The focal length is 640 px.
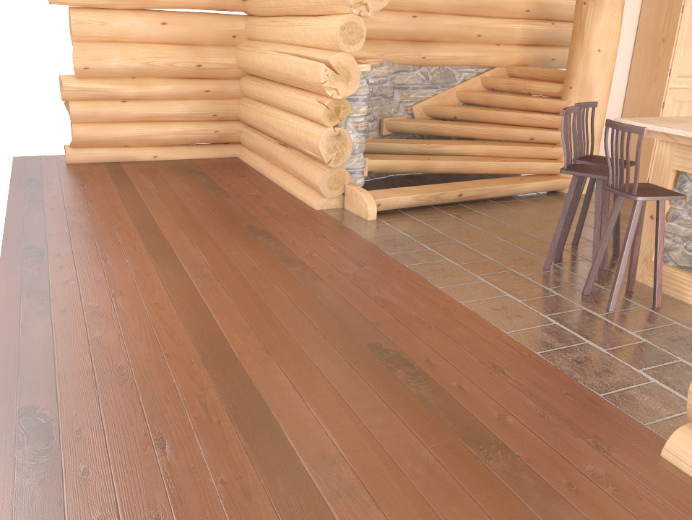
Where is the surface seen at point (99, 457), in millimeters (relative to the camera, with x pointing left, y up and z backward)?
(1103, -882, -2870)

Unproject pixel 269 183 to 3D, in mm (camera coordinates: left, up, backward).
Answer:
(946, 951, -7950)

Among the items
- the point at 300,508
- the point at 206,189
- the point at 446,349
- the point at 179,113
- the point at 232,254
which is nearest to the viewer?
the point at 300,508

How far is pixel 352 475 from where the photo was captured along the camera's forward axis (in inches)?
111

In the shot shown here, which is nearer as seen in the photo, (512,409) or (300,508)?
(300,508)

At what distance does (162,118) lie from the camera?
350 inches

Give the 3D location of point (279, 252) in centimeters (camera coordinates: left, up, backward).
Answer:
(58, 6, -554)

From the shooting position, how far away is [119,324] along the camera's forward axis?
4126mm

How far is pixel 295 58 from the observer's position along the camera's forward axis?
6.94 meters

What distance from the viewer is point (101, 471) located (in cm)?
278

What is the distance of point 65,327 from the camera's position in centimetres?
405

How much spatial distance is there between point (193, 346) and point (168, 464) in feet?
3.66

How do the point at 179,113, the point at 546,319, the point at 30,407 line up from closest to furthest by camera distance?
the point at 30,407
the point at 546,319
the point at 179,113

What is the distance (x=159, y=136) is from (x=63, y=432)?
6511 mm

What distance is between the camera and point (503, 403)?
3.41 metres

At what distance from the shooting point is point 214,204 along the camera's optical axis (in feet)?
22.7

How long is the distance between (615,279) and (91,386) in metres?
3.52

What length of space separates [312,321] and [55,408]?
1662 mm

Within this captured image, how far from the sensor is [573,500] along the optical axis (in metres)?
2.72

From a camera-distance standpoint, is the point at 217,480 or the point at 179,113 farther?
the point at 179,113

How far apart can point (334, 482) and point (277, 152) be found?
575 centimetres

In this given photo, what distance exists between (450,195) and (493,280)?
218cm

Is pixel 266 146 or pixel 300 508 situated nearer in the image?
pixel 300 508
